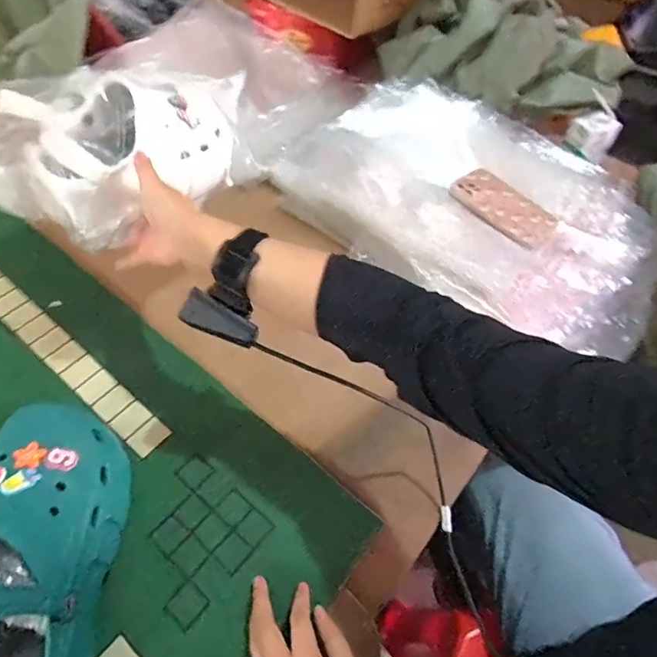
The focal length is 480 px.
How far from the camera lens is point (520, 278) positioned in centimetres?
60.0

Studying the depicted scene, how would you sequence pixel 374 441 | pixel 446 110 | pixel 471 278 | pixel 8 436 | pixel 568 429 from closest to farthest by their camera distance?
pixel 568 429 → pixel 8 436 → pixel 374 441 → pixel 471 278 → pixel 446 110

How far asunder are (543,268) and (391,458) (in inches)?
12.71

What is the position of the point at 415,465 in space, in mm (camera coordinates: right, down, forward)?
(94, 148, 522)

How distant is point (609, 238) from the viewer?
2.265 feet

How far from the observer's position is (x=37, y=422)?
43.7 centimetres

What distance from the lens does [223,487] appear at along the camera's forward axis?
492mm

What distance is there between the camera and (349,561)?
0.470 meters

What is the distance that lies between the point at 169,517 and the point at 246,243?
0.281m

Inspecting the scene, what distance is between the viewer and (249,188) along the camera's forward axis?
757 mm

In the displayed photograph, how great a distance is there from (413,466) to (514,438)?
216 millimetres

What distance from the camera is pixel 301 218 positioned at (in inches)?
29.06

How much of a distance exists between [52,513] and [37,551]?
0.100 ft

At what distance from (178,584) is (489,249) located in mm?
527

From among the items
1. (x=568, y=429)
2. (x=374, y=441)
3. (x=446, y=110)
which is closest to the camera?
(x=568, y=429)

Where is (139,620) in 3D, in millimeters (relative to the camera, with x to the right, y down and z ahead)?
(-164, 254, 418)

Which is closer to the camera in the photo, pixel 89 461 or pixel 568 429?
pixel 568 429

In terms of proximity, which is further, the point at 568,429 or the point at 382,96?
the point at 382,96

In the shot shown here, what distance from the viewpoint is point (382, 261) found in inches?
26.49

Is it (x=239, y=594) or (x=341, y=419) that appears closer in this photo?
(x=239, y=594)

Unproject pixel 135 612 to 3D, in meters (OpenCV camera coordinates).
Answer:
(-0.169, 0.249, 0.420)

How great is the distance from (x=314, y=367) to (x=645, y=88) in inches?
85.54

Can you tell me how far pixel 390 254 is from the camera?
65.7cm
